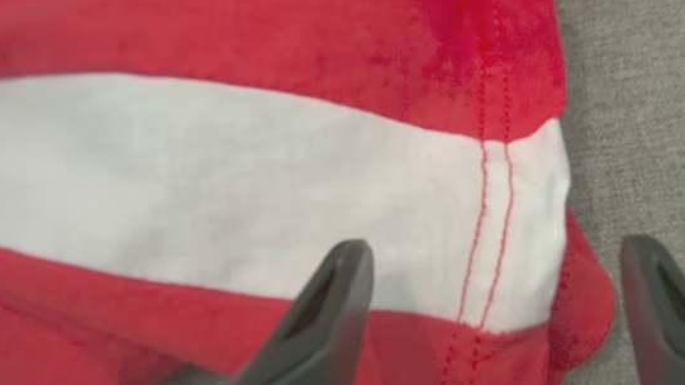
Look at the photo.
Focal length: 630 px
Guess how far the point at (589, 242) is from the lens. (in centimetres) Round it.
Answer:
13cm
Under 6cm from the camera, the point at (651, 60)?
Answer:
no
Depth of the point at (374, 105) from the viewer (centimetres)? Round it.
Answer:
12cm
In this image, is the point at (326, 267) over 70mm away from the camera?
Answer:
yes
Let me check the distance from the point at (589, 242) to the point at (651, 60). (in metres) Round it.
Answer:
0.05m
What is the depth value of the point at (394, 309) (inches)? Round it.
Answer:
4in
